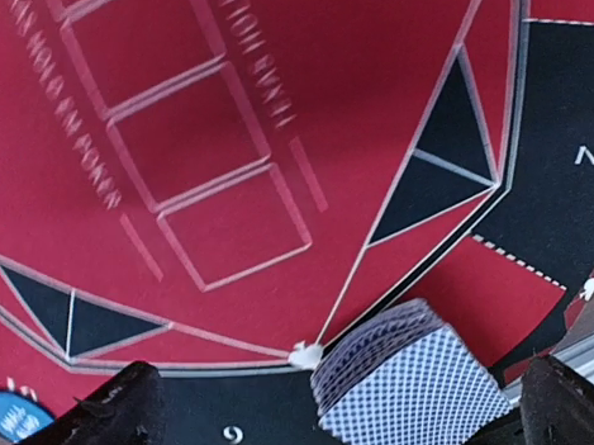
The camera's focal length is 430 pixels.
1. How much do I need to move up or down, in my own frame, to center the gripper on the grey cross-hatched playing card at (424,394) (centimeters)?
Move 6.4 cm down.
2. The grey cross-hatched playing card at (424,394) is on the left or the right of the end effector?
The answer is right.
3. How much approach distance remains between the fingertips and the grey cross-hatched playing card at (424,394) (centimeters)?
About 4.3 cm along the axis.
